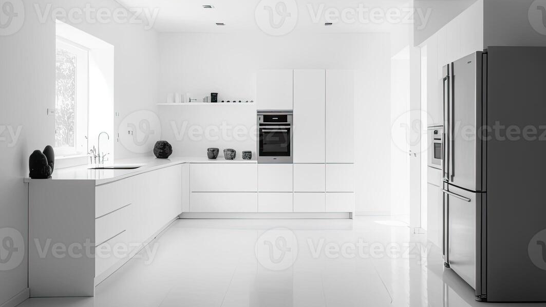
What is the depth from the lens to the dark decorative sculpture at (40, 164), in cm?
362.9
